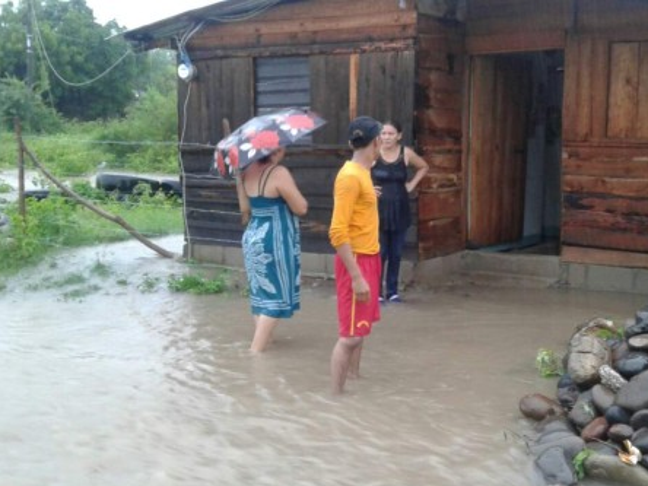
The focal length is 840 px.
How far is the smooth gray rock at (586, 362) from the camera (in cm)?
541.8
